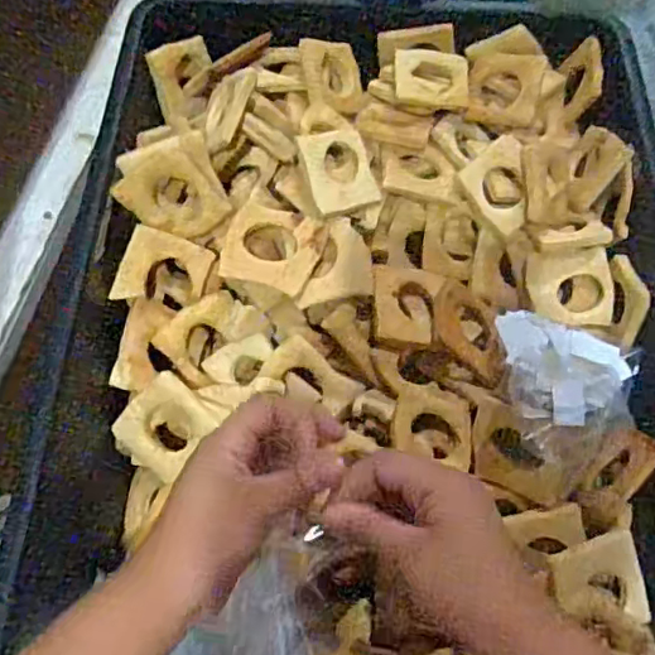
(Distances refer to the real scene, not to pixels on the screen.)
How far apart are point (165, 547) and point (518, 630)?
22.2 cm

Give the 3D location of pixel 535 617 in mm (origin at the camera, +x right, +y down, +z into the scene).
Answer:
(123, 171, 433)

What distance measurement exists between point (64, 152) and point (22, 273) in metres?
0.136

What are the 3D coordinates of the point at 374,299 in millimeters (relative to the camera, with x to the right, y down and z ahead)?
(32, -19, 494)

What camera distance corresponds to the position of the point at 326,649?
43.2 centimetres

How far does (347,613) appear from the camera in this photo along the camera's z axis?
43.9cm

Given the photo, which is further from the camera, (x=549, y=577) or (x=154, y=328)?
(x=154, y=328)

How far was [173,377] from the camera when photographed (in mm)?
479

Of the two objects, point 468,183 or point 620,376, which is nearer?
point 620,376

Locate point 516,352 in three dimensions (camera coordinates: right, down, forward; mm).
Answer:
(119, 16, 452)

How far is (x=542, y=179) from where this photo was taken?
19.49 inches

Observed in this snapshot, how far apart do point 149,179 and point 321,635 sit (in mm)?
304

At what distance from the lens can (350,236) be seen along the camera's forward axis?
49.2 centimetres

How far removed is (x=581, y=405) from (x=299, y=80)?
31.4 cm

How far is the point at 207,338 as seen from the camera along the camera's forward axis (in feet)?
1.690

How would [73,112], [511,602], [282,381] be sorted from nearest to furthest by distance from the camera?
[511,602] → [282,381] → [73,112]

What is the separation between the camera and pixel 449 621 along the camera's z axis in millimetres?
436

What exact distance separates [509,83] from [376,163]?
11.7cm

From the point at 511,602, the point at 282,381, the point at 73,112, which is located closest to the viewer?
the point at 511,602

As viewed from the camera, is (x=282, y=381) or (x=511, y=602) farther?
(x=282, y=381)

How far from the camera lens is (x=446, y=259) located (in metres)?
0.524

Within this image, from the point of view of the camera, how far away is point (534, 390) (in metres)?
0.449

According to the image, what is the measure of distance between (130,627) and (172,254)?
0.250 meters
